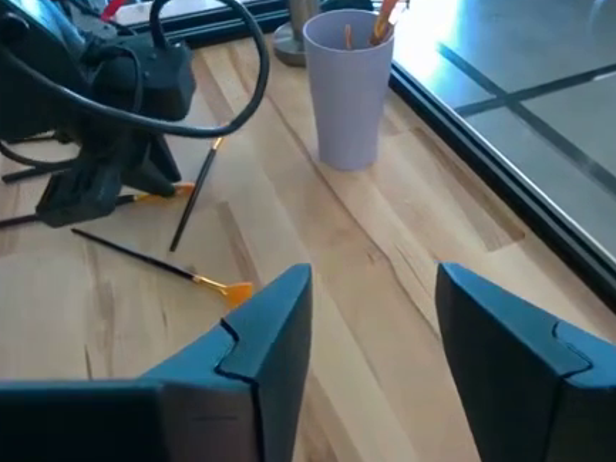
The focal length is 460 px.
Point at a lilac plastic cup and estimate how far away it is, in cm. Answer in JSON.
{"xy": [347, 71], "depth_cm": 36.9}
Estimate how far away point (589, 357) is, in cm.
6.2
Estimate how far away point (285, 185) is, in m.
0.44
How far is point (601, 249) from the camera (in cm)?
36.4
